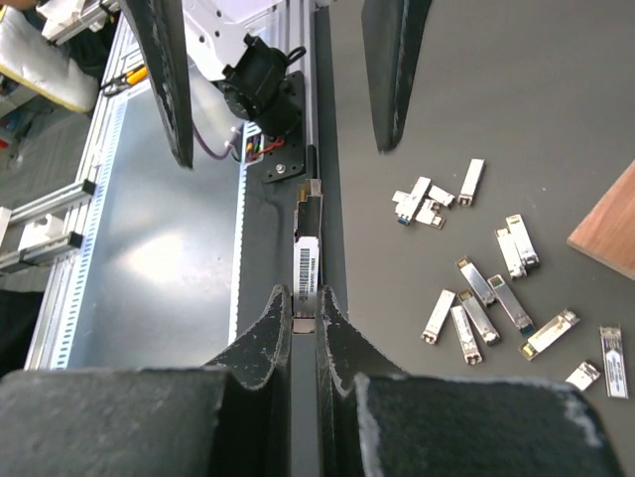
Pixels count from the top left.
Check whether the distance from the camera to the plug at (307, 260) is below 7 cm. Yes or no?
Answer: No
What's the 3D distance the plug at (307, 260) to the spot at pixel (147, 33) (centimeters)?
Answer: 8 cm
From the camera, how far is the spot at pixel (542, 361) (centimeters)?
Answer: It's roughly 34 cm from the lens.
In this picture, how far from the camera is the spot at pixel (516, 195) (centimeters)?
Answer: The camera is 40 cm from the spot at pixel (516, 195).
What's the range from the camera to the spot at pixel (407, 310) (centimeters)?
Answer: It's about 42 cm away.
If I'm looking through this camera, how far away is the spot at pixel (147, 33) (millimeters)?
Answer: Somewhere near 107 mm.
